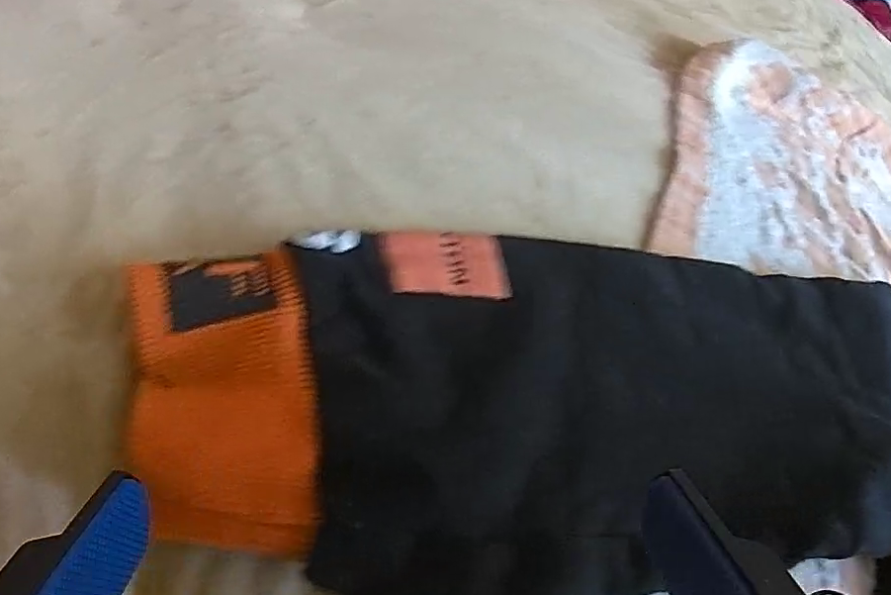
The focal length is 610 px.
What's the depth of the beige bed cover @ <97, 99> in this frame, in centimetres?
22.3cm, roughly.
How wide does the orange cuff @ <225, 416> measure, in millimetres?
I'd put it at 48mm.
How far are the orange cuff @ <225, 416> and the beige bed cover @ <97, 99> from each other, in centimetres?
Looks like 16.1cm.
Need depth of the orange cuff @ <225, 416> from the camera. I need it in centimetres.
The camera is 14.4cm from the orange cuff @ <225, 416>.
